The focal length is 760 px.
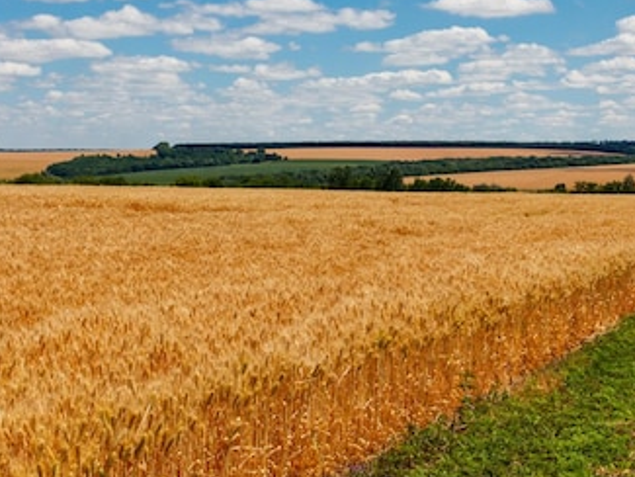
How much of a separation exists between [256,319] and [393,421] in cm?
181

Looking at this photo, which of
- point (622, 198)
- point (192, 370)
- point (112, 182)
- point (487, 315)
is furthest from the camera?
point (112, 182)

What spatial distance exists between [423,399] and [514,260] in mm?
7170

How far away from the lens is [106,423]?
4828mm

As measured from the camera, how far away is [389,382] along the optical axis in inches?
330

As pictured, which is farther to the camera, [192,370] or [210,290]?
[210,290]

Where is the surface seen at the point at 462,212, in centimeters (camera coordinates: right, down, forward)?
(708, -136, 3886)

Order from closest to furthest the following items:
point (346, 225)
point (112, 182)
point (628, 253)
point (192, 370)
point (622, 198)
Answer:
point (192, 370) → point (628, 253) → point (346, 225) → point (622, 198) → point (112, 182)

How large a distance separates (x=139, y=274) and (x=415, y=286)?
507 centimetres

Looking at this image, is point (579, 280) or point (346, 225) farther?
point (346, 225)

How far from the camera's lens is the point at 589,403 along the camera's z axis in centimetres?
1016

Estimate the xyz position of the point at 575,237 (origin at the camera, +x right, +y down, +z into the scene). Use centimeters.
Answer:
(756, -7, 2367)

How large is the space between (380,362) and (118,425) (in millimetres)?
3723

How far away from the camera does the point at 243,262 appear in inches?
629

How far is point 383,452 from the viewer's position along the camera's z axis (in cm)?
799

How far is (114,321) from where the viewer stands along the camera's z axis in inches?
314

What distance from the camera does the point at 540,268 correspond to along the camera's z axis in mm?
13945

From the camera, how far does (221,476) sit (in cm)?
598

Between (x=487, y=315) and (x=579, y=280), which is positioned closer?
(x=487, y=315)

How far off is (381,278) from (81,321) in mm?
6023

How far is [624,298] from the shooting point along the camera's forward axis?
55.8ft

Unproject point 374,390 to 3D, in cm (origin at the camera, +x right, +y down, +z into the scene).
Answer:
(56, 155, 809)

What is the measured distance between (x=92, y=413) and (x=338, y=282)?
7.63 metres
